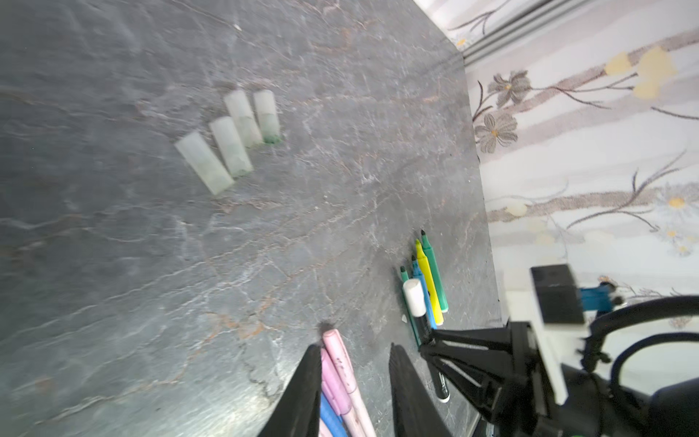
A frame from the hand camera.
Suppose you drive the end effector forward by 450 millimeters. Would you still come up short of the green marker at <426, 241>? No
From the jaws, how far left or right is the pen at <336, 348>? Tell me briefly. That's 17 millimeters to the left.
how far from the yellow marker at <423, 263> are the gripper tips right now
Tell me briefly. Something like 261 millimeters.
